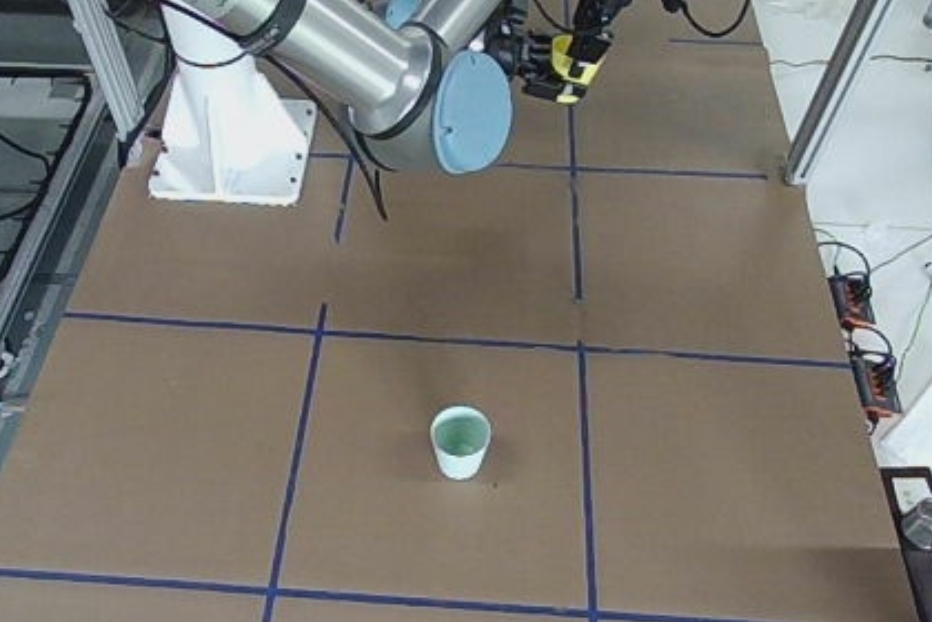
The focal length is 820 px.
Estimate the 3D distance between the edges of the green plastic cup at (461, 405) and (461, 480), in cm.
10.2
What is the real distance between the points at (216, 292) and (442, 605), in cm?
61.2
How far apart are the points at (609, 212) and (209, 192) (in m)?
0.69
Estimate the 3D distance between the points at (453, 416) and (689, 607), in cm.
37.8
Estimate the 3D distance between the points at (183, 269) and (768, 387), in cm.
92.1
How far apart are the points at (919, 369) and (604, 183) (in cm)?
60.0
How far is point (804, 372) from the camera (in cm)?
121.6
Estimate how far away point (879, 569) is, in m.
1.04
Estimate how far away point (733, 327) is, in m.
1.26
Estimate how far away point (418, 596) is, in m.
1.02
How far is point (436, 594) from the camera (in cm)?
102.0
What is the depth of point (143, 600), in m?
1.01
